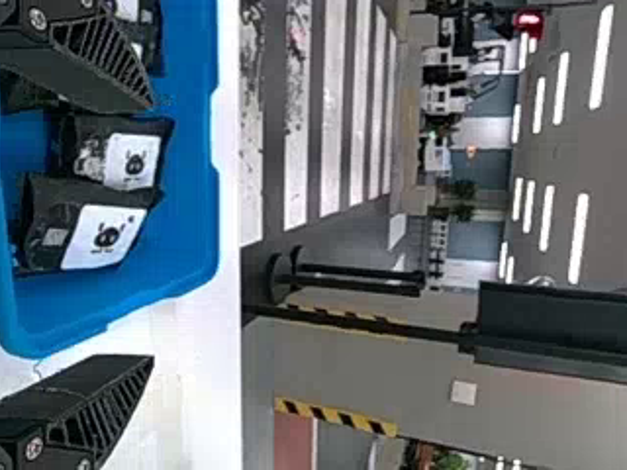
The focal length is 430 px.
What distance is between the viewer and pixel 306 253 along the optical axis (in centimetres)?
319.6

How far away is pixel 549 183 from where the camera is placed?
7665 millimetres

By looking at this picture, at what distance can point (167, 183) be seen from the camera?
1.466 ft

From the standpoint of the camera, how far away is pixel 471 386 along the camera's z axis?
2.358 meters

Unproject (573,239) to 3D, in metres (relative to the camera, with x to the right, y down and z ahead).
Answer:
(3.679, 0.068, 6.007)

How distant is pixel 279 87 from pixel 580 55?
20.132 ft

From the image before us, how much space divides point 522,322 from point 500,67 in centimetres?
1068.6

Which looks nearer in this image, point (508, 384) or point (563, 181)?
point (508, 384)

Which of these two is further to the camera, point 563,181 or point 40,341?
point 563,181

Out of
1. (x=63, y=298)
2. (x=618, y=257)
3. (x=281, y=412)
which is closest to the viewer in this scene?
(x=63, y=298)

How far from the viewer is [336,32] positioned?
3.427 m

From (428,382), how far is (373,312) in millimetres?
511

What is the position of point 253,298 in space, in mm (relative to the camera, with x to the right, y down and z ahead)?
(-345, 366, 2440)

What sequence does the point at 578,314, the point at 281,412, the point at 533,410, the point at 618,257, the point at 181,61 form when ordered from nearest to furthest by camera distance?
the point at 181,61
the point at 578,314
the point at 533,410
the point at 281,412
the point at 618,257

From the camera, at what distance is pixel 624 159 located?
450.3 centimetres

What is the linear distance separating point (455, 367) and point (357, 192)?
2.520 m

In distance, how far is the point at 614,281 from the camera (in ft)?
14.606

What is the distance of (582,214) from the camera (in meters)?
5.622

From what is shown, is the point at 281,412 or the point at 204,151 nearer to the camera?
the point at 204,151

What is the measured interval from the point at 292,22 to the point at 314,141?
846 mm

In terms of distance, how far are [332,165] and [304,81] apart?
35.38 inches

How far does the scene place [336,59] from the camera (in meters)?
3.494

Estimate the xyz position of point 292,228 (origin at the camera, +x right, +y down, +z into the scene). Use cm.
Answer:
(-14.3, -4.8, 291.6)
